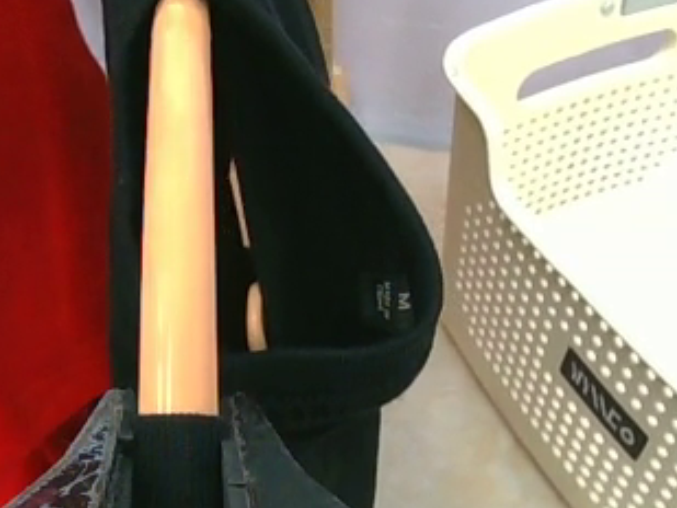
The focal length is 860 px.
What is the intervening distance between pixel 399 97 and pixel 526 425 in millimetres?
346

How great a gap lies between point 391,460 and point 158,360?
0.409 metres

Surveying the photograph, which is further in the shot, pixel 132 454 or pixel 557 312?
pixel 557 312

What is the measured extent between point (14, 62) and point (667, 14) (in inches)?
16.34

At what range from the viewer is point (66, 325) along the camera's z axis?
347 millimetres

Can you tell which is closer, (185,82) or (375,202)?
(185,82)

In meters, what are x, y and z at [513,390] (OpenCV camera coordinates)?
(0.098, 0.079, 0.506)

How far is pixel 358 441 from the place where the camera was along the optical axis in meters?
0.202

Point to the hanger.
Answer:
(178, 198)

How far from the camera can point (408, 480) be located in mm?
509

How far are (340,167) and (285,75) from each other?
24 millimetres

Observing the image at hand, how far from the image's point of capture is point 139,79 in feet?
0.569

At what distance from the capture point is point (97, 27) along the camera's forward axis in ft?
2.613

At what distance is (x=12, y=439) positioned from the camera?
350mm

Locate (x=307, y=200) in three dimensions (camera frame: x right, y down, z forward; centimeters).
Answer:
(-0.7, -1.2, 19.9)

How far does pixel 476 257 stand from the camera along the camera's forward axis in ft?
1.644

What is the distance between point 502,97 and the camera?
1.724 ft

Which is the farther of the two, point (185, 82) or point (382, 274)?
point (382, 274)
